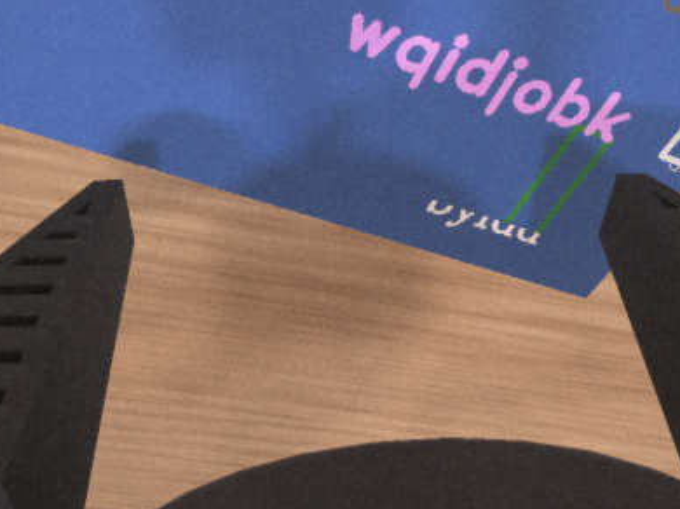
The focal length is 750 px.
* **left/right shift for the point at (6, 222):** 12.0 centimeters left
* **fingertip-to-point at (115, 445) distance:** 30.1 centimeters
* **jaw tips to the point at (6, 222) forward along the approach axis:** 12.1 centimeters
